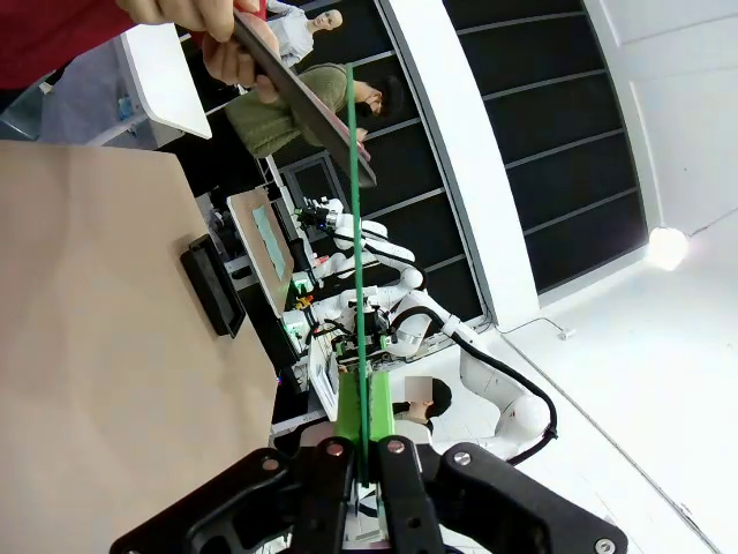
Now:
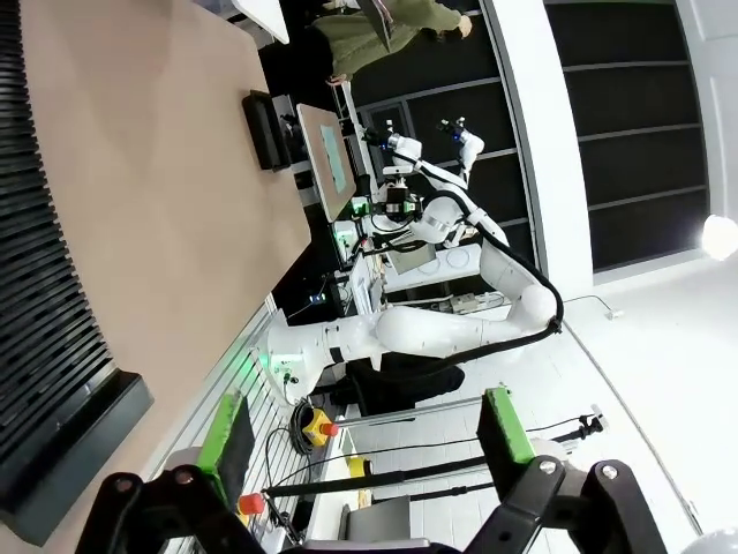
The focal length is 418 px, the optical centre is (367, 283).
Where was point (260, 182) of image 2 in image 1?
[219, 355]
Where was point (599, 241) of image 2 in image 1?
[538, 263]
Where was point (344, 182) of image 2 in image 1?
[282, 263]
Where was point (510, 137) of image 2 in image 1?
[436, 176]
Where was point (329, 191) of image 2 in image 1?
[271, 282]
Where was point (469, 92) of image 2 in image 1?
[391, 137]
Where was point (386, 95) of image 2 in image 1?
[308, 153]
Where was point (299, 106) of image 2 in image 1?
[229, 200]
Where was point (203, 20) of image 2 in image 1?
[116, 166]
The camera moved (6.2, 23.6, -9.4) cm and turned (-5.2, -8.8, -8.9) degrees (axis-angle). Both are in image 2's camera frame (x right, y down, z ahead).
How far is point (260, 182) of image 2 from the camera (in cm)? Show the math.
Same point in image 1: (219, 355)
Lens distortion: too large to triangulate
Estimated depth ≈ 83.2 cm
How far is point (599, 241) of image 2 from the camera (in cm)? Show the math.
Same point in image 1: (538, 263)
Lens distortion: too large to triangulate
Estimated depth ≈ 481.8 cm
